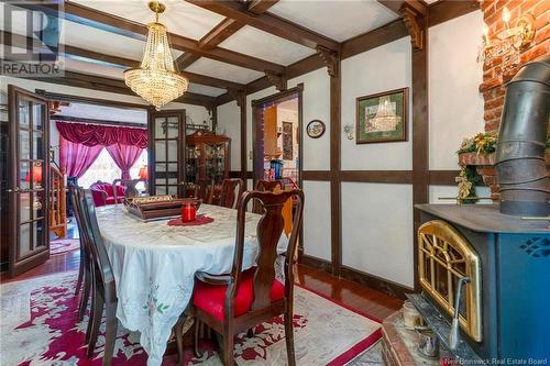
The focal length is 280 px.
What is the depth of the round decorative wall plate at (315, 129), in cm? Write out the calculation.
Edges: (305, 129), (325, 129)
Actual span ≈ 25.0 cm
Apparent span = 325 - 305 = 20 px
Depth = focal length × actual span / apparent span = 280 × 25.0 / 20 = 350.0 cm
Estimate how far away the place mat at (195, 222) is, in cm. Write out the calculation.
Edges: (167, 222), (214, 219)
Actual span ≈ 34.0 cm
Apparent span = √((214 - 167)² + (222 - 219)²) = 47 px
Depth = focal length × actual span / apparent span = 280 × 34.0 / 47 = 202.6 cm
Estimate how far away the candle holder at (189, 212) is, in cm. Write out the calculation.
Edges: (188, 203), (188, 222)
Actual span ≈ 14.1 cm
Apparent span = 222 - 203 = 19 px
Depth = focal length × actual span / apparent span = 280 × 14.1 / 19 = 207.8 cm
